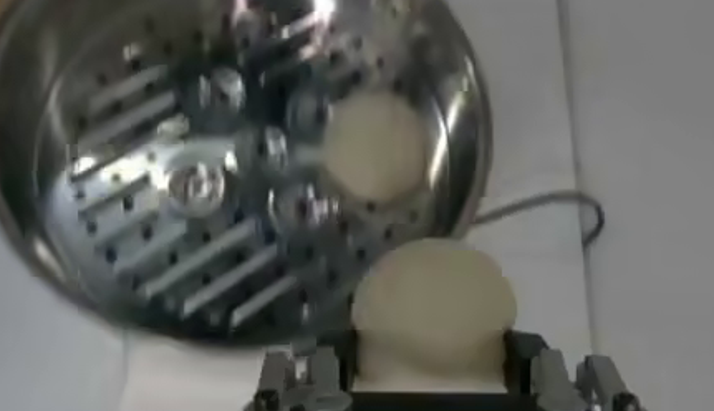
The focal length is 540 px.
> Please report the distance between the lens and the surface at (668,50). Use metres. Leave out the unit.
0.675
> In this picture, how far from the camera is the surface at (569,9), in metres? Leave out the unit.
0.669
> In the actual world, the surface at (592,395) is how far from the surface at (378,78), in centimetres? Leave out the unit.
30.7
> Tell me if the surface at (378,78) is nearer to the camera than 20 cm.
No
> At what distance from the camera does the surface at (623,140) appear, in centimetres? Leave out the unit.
61.8
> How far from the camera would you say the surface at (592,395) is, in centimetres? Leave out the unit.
16.0
